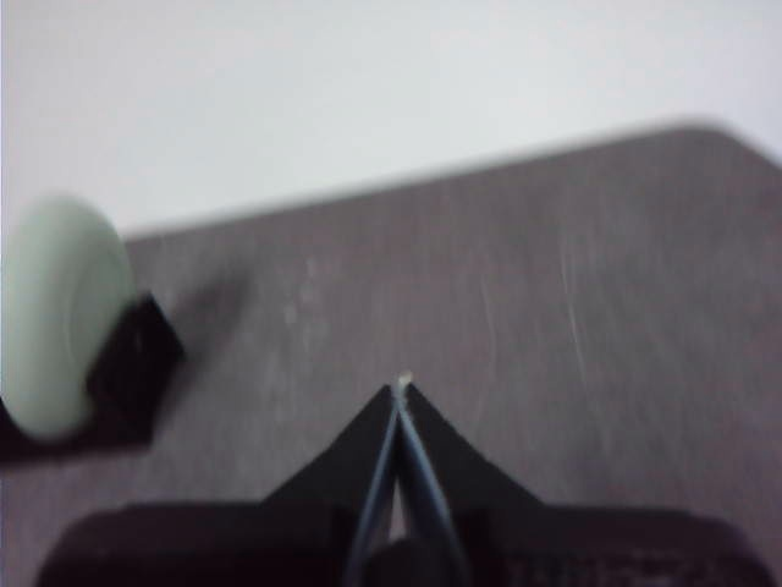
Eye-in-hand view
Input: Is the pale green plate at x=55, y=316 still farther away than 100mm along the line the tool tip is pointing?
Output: Yes.
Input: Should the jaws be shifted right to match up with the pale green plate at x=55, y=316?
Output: No.
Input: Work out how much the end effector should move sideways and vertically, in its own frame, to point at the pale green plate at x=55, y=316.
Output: 226mm to the left, 74mm down.
